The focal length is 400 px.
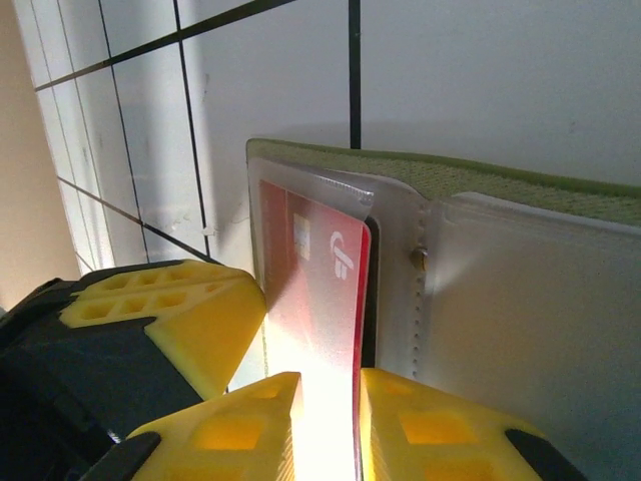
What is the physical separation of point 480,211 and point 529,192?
0.011m

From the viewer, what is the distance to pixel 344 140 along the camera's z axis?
0.352 feet

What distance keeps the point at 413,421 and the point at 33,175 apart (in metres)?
0.613

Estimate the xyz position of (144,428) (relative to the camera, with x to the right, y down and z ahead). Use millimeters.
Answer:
(-30, 31, 66)

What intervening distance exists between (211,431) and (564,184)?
2.99 inches

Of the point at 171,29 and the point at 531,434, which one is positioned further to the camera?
the point at 171,29

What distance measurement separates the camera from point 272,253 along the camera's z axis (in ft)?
0.470

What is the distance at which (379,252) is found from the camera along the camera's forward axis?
0.102 meters

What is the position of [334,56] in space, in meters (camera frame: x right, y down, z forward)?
(0.004, -0.049, 0.102)

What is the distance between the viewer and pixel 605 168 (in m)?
0.064

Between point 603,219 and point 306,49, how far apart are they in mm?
84

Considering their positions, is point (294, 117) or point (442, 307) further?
point (294, 117)

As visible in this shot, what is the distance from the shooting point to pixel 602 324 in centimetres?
6.9

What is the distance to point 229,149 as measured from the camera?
15.5 cm

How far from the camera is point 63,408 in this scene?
12.2cm

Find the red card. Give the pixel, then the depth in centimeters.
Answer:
(321, 302), 12.4 centimeters

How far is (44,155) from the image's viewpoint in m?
0.521

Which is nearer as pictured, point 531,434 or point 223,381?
point 531,434
